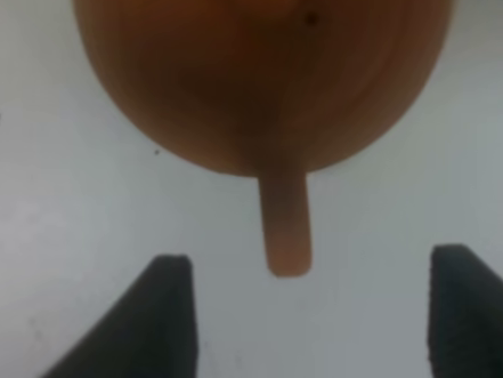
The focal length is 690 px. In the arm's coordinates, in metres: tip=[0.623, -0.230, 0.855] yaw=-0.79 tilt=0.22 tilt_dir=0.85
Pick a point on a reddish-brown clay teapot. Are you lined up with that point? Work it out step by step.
Reddish-brown clay teapot: at (264, 38)
Going straight down, the gripper lands at: (282, 143)
Error right in the picture ≈ -0.006 m
Error up in the picture ≈ 0.038 m
Picture right, in the arm's axes = (cos(yaw), sin(yaw)) = (cos(-0.79), sin(-0.79)) = (0.704, -0.710)
Picture up, in the arm's axes = (-sin(yaw), cos(yaw)) = (0.710, 0.704)
Move = error right × picture right + error up × picture up = -0.006 × (0.704, -0.710) + 0.038 × (0.710, 0.704) = (0.023, 0.031) m
New position = tip + move = (0.623, -0.230) + (0.023, 0.031) = (0.646, -0.199) m
Distance to move = √(0.023² + 0.031²) = 0.039 m
Lined up (within 0.02 m)? 0.039 ≥ 0.02, so no
